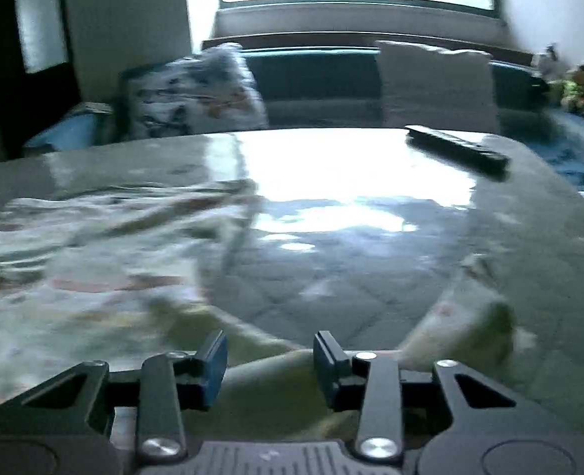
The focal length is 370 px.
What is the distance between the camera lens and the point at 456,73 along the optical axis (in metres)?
1.564

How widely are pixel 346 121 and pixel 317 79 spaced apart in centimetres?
26.0

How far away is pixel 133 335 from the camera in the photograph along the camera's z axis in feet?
0.699

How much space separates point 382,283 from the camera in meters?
0.261

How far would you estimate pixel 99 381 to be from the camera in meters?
0.074

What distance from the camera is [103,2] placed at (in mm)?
1633

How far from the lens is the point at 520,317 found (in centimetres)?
22.0

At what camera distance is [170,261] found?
0.283 m

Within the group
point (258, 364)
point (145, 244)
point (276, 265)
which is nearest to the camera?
point (258, 364)

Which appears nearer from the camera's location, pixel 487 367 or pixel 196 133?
pixel 487 367

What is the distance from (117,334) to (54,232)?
0.210m

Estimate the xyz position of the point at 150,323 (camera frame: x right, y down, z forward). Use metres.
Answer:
(-0.090, 0.055, 0.221)

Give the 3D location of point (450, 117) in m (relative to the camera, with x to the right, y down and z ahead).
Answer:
(0.773, -0.583, 1.622)

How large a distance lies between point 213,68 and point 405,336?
5.545ft

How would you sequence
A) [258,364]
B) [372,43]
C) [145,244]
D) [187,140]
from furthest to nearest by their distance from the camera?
1. [372,43]
2. [187,140]
3. [145,244]
4. [258,364]

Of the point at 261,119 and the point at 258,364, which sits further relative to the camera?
the point at 261,119

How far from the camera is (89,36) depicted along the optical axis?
1.739 meters

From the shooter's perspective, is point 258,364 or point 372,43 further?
point 372,43

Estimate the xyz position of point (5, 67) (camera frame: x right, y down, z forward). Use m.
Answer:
(-2.093, -1.293, 1.921)

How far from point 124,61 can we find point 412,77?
5.205 ft

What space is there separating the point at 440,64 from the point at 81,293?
71.47 inches

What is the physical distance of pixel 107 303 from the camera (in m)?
0.244

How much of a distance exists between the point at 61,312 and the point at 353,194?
0.297 metres
